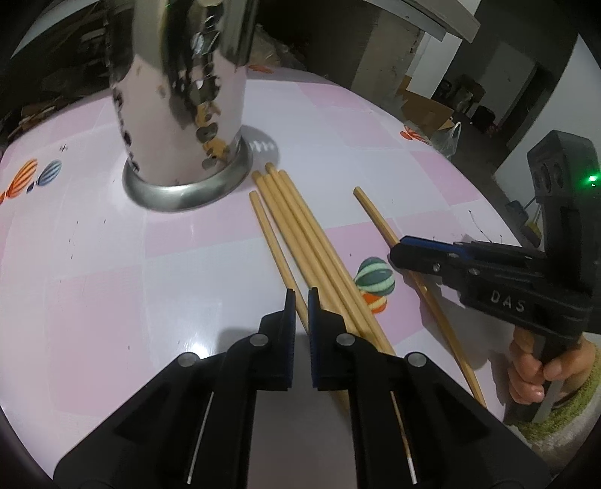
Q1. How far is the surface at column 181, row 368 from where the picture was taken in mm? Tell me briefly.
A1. Roughly 62 mm from the viewpoint.

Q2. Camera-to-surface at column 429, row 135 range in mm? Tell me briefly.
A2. Roughly 927 mm from the viewpoint.

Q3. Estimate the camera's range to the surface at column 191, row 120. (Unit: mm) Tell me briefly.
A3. Depth: 112 mm.

